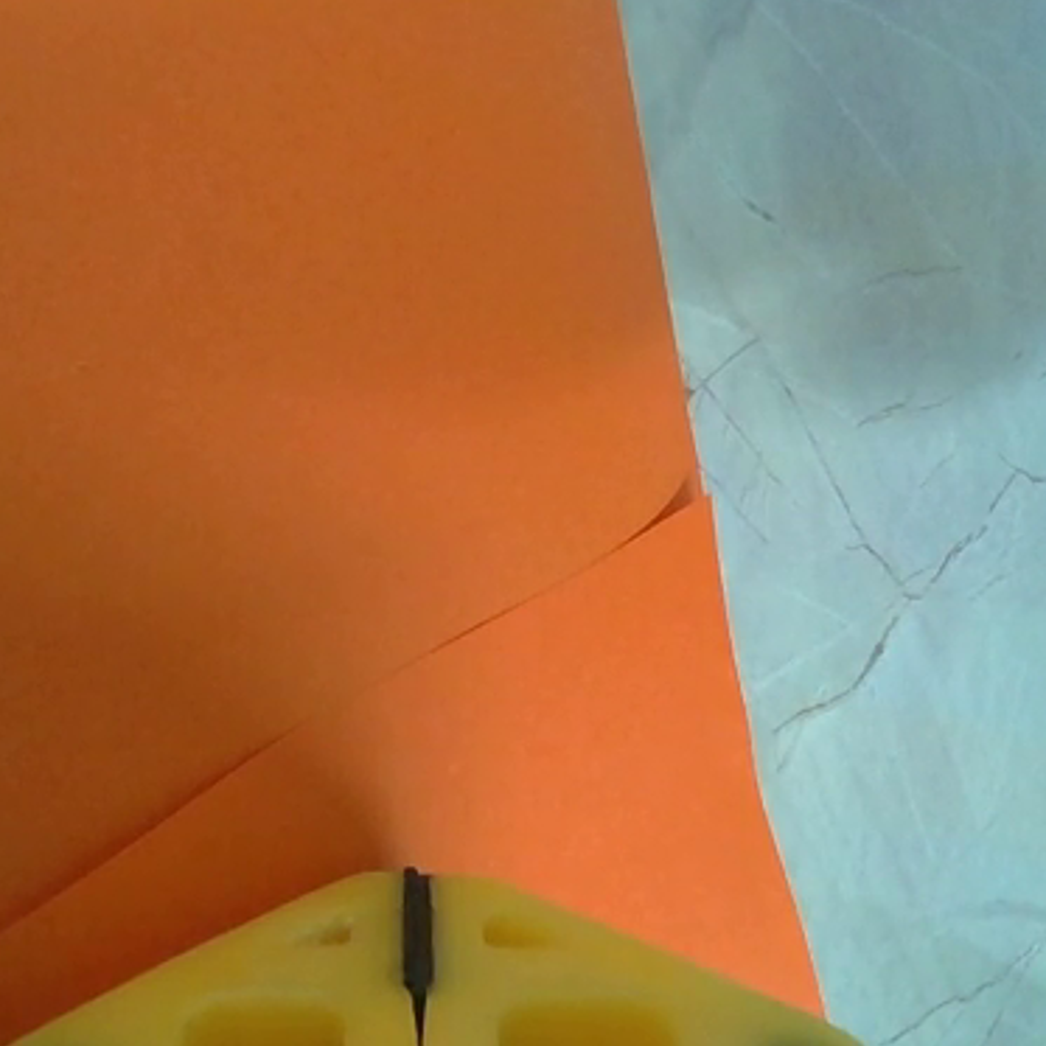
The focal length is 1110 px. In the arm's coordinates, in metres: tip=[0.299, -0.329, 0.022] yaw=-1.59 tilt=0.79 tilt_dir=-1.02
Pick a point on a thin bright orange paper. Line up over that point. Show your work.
Thin bright orange paper: pixel (99, 321)
Where the gripper would land: (391, 924)
Error right in the image ≈ -0.026 m
Error up in the image ≈ 0.050 m
Image right, in the arm's axes = (cos(yaw), sin(yaw)) = (cos(-1.59), sin(-1.59)) = (-0.019, -1.000)
Image up, in the arm's axes = (-sin(yaw), cos(yaw)) = (1.000, -0.019)
Move = error right × image right + error up × image up = -0.026 × (-0.019, -1.000) + 0.050 × (1.000, -0.019) = (0.050, 0.025) m
Target = tip + move = (0.299, -0.329) + (0.050, 0.025) = (0.349, -0.304) m
Length of the move = √(0.050² + 0.025²) = 0.056 m
Lined up to begin with (within 0.02 m)? 0.056 ≥ 0.02, so no
